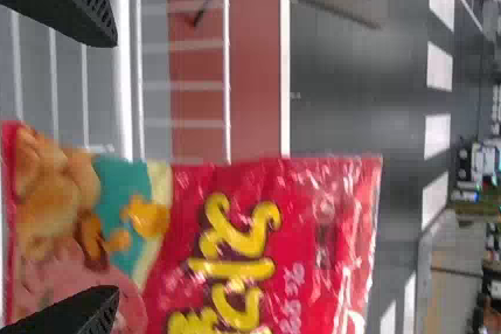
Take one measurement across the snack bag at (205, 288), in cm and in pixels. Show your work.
Real size ≈ 20.2 cm
Edges: (7, 270), (364, 304)
Apparent size = √((364 − 7)² + (304 − 270)²) = 359 px
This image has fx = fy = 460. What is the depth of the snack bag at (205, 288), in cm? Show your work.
Distance = focal length × real size / apparent size = 460 × 20.2 / 359 = 25.9 cm
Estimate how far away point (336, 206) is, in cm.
24.8
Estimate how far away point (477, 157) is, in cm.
681.2
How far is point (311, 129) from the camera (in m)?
2.932
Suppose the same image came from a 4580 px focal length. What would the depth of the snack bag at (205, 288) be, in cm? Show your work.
Distance = focal length × real size / apparent size = 4580 × 20.2 / 359 = 257.7 cm
